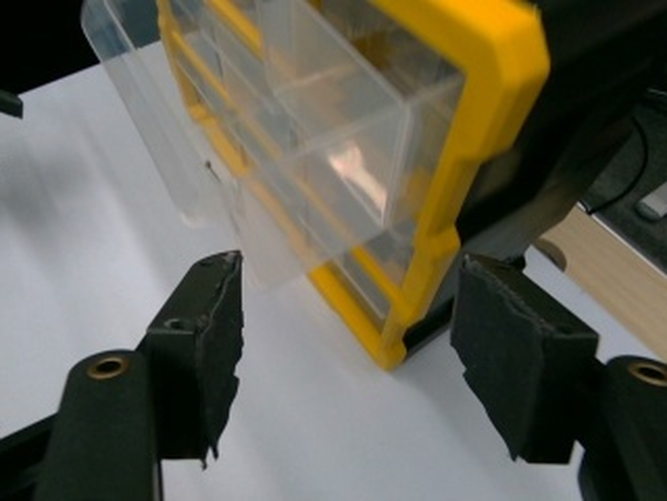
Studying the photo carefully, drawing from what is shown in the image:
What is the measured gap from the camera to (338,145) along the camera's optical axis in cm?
15.2

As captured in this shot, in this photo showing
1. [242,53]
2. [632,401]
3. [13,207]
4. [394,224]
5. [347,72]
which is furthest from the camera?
[13,207]

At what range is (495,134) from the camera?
0.15 metres

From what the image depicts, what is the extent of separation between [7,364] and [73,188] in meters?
0.20

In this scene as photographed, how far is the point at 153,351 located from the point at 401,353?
30.4 centimetres

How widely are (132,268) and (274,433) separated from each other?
8.53 inches

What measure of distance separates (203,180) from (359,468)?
300 millimetres

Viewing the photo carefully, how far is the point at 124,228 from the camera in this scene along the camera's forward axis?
46.9 centimetres

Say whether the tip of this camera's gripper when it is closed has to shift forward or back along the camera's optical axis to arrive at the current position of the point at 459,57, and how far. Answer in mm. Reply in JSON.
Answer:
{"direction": "forward", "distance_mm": 32}

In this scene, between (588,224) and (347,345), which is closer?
(347,345)

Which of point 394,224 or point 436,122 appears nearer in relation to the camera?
point 436,122

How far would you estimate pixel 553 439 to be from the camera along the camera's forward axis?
0.242 feet

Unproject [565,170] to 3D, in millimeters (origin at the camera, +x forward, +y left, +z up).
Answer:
(240, -119, 41)

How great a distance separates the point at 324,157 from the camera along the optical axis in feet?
0.50

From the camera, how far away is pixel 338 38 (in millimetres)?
172

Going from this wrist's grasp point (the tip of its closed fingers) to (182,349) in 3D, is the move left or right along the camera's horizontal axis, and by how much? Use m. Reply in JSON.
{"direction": "left", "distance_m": 0.025}

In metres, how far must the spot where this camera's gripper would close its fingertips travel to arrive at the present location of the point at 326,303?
0.32

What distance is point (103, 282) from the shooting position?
43.6cm

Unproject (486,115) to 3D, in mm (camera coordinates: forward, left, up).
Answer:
(149, -49, 43)

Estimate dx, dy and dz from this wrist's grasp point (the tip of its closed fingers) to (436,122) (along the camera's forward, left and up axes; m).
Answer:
(0.049, -0.035, 0.052)

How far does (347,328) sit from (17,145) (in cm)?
46.1

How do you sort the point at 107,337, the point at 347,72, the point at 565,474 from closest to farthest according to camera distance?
the point at 347,72 < the point at 565,474 < the point at 107,337

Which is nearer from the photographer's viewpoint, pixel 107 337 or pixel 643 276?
pixel 107 337

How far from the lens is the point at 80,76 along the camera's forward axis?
0.59 metres

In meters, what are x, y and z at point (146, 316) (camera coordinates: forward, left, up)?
(0.418, 0.177, -0.062)

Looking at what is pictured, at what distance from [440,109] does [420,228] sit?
74 millimetres

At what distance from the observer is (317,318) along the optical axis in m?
0.42
